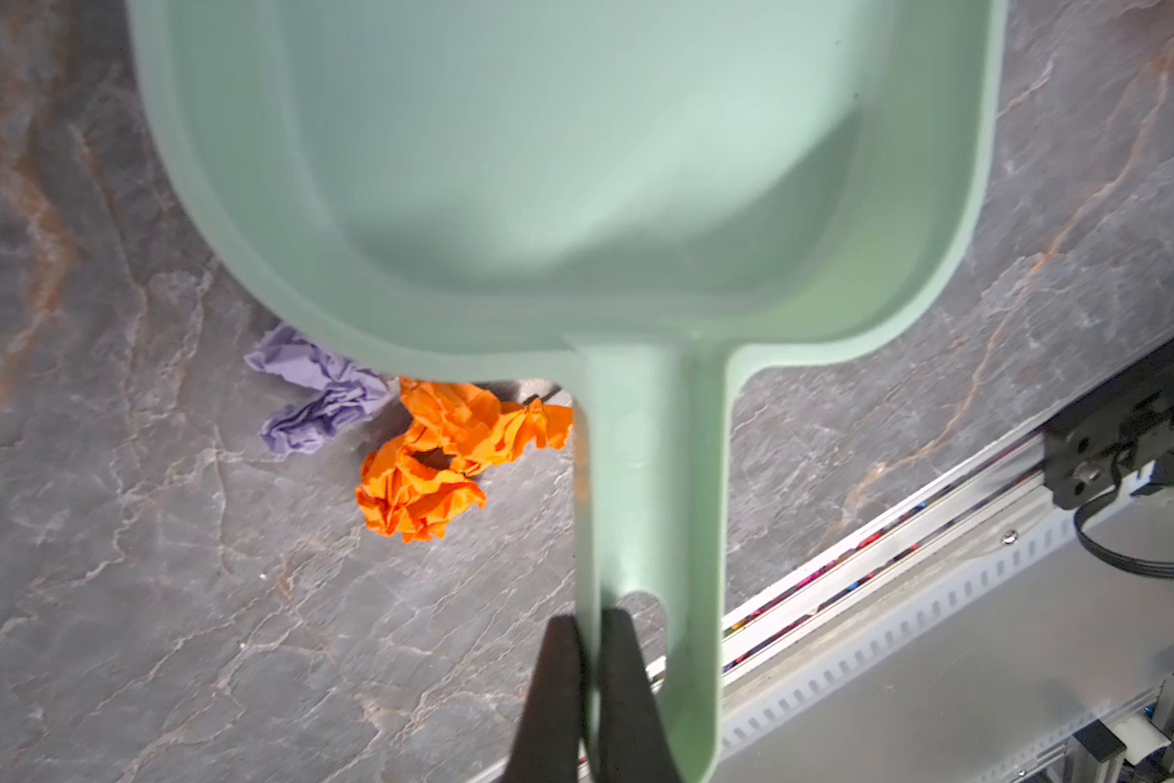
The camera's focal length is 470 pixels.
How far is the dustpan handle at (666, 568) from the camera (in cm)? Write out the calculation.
Actual span ≈ 2.7 cm
Endpoints: (577, 566), (723, 570)
Apparent span = √((723 - 577)² + (570 - 566)²) = 146 px
Distance from the camera = focal length · actual span / apparent span = 470 · 2.7 / 146 = 8.7 cm
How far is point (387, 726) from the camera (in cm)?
21.3
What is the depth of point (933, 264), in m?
0.092
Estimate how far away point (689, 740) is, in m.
0.092
